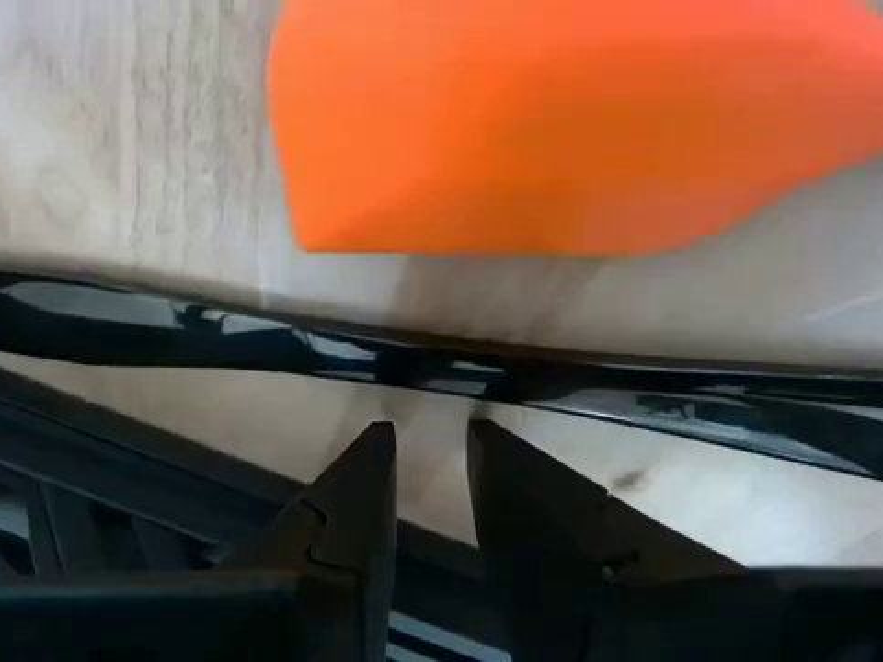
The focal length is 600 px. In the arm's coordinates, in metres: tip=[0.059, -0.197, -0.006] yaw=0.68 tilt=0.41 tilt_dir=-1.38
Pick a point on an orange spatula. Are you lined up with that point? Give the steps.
Orange spatula: at (584, 127)
Spot straight below the gripper: (426, 440)
Gap right in the image ≈ 0.015 m
Gap up in the image ≈ 0.058 m
Image right, in the arm's axes = (cos(yaw), sin(yaw)) = (cos(0.68), sin(0.68)) = (0.778, 0.629)
Image up, in the arm's axes = (-sin(yaw), cos(yaw)) = (-0.629, 0.778)
Move = gap right × image right + gap up × image up = 0.015 × (0.778, 0.629) + 0.058 × (-0.629, 0.778) = (-0.025, 0.055) m
Goal = tip + move = (0.059, -0.197) + (-0.025, 0.055) = (0.034, -0.142) m
Length of the move = √((-0.025)² + 0.055²) = 0.060 m
Lined up (within 0.02 m)? 0.060 ≥ 0.02, so no
